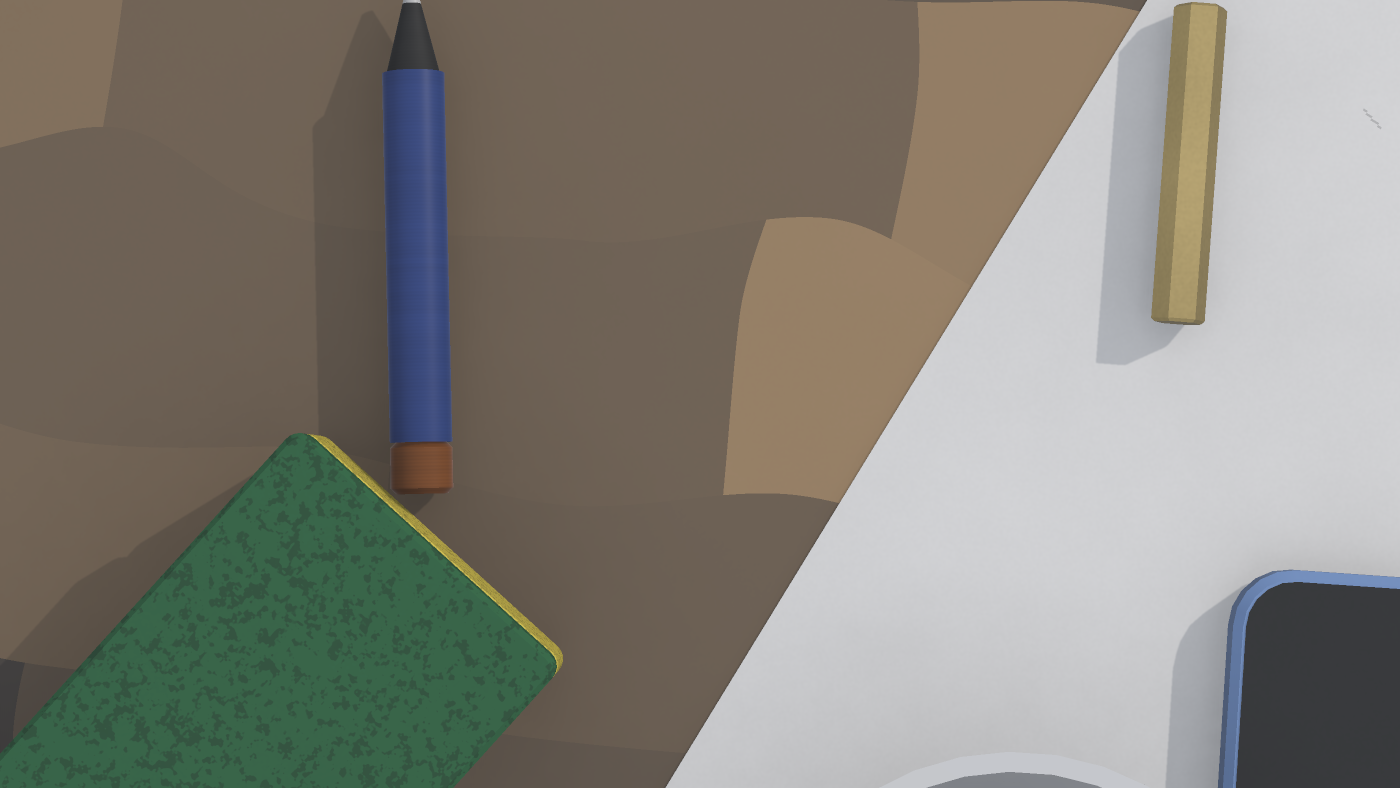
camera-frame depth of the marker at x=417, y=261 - 505 millimetres
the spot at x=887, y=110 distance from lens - 516 millimetres
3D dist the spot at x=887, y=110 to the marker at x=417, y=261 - 89 millimetres
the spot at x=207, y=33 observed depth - 517 millimetres
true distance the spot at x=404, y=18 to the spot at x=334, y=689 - 120 millimetres
